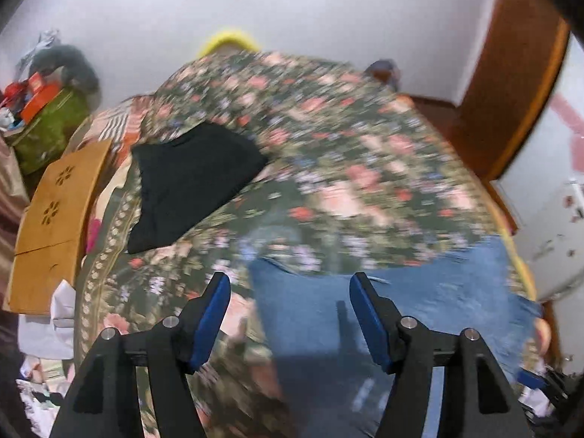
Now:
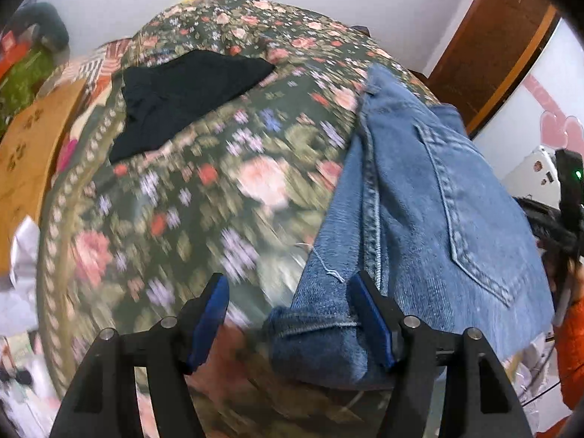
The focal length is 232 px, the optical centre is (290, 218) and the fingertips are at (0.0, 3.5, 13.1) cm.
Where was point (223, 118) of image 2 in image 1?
[210, 235]
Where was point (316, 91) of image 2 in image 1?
[297, 202]
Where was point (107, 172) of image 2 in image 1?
[125, 263]
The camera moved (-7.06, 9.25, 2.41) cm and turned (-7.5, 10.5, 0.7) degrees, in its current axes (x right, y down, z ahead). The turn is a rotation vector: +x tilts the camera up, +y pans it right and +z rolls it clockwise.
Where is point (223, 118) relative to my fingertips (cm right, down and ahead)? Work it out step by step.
Same point in image 1: (210, 235)
Lens distortion: too large to triangulate
Depth by eye ≈ 21.5 cm
Right of the camera ≈ -6.9 cm
Down from the camera ≈ -10.3 cm
Offset = (right, down, depth) - fingertips = (-6.9, -10.3, 21.5) - (0.0, 3.5, 13.1) = (-6.9, -13.8, 8.4) cm
Would closing now pinch that exact spot? no
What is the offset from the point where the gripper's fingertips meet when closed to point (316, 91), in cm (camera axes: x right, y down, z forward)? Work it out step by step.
Same point in image 1: (297, 202)
Lens distortion: too large to triangulate
Depth by eye ≈ 23.9 cm
Right of the camera ≈ 3.0 cm
Down from the camera ≈ -14.8 cm
Offset = (right, down, depth) - fingertips = (3.0, -14.8, 23.9) - (0.0, 3.5, 13.1) = (3.0, -18.3, 10.8) cm
Would closing now pinch that exact spot? no
